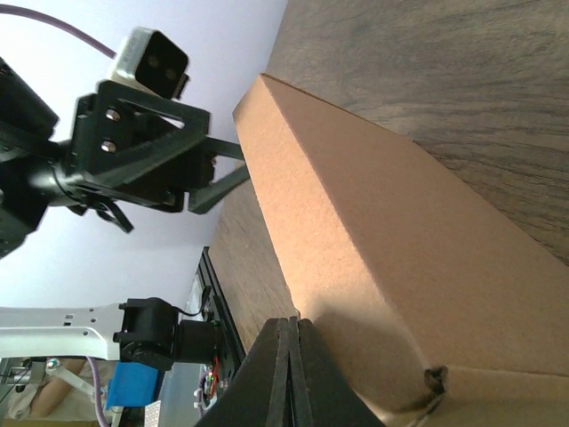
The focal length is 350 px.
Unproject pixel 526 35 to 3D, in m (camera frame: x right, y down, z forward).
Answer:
(0.144, -0.105, 0.203)

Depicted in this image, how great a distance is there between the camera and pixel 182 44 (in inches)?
27.06

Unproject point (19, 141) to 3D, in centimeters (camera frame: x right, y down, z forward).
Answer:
(-19.3, -5.2, 25.2)

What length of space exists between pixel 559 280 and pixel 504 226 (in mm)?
39

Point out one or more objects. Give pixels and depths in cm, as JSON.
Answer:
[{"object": "paper box", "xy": [382, 240], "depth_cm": 10.1}]

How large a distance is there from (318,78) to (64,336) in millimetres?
470

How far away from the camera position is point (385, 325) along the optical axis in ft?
0.25

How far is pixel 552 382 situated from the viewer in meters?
0.08

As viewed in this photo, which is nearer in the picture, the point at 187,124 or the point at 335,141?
the point at 335,141

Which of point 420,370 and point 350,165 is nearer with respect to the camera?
point 420,370

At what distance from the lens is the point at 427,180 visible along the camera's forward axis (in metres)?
0.18

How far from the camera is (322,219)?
109mm

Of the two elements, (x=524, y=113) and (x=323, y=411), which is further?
(x=524, y=113)

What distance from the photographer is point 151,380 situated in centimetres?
91.8

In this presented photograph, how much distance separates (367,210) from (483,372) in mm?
57

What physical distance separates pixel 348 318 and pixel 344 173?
0.06m

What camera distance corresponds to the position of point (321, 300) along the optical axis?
9.6 centimetres

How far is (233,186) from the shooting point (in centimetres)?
26.9
